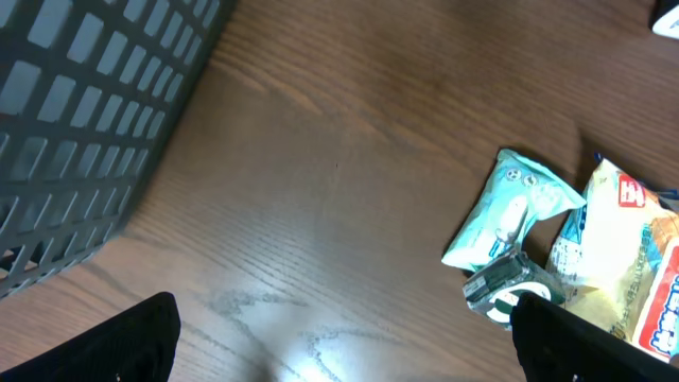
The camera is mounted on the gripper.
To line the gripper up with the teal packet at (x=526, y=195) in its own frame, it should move 168 millimeters right and 68 millimeters down.
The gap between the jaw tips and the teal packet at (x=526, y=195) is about 275 millimeters.
